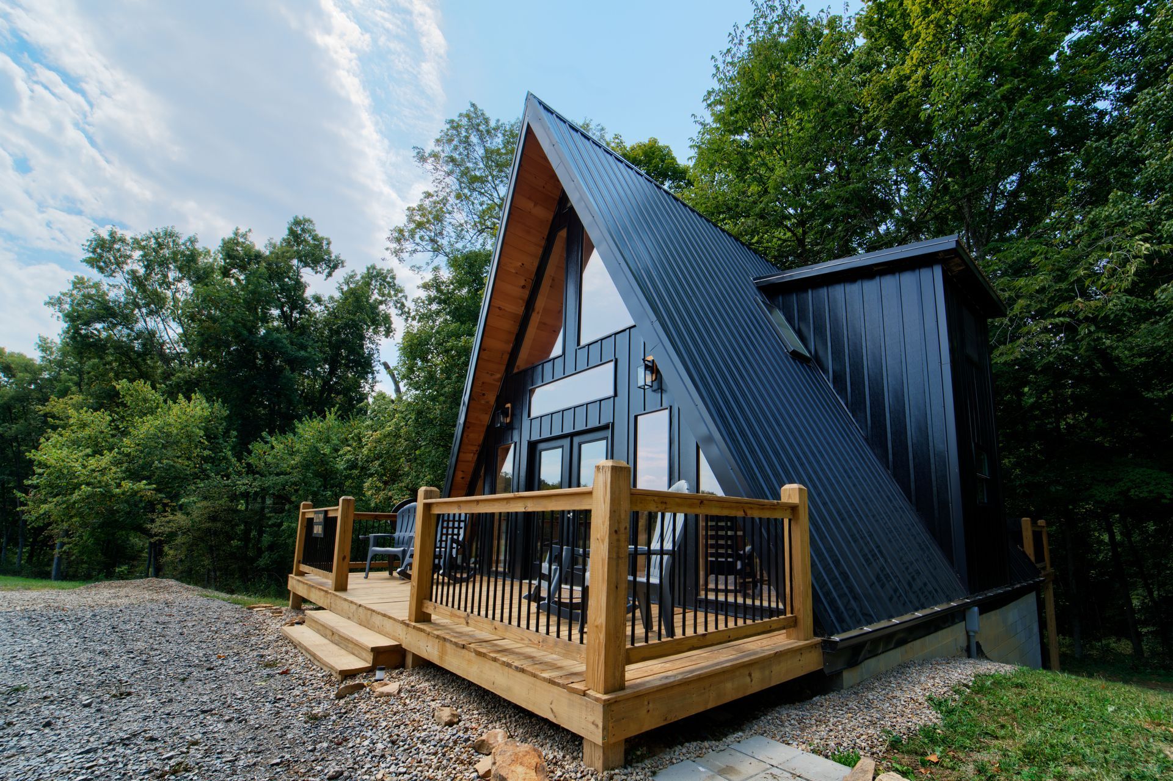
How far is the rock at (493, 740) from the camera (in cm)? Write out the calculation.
Edge pixels: (476, 751), (503, 729)
Physical size: about 17.7 cm
Apparent size = sqrt((503 - 476)^2 + (751 - 729)^2) = 35 px
Focal length: about 530 px
Depth = focal length * physical size / apparent size = 530 * 17.7 / 35 = 268.0 cm
